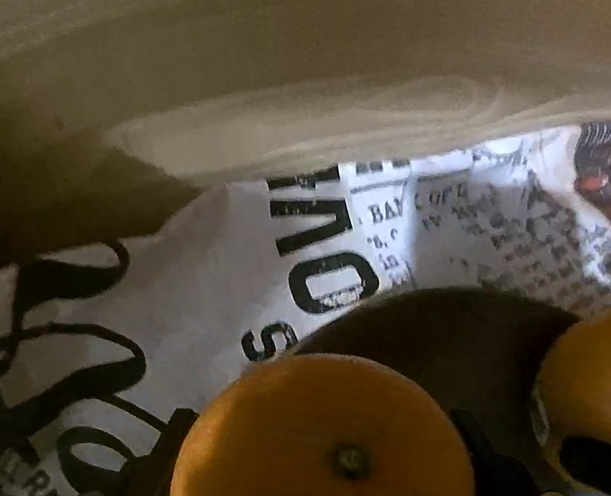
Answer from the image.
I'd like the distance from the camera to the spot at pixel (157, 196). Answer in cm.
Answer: 18.9cm
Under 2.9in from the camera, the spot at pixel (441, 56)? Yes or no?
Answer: no
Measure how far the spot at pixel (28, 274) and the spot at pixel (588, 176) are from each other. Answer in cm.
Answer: 31.0cm
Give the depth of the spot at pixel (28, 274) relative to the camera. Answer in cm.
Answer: 10.0cm
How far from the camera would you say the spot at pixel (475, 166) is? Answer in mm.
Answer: 225mm
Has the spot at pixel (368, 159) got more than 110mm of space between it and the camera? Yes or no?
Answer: yes
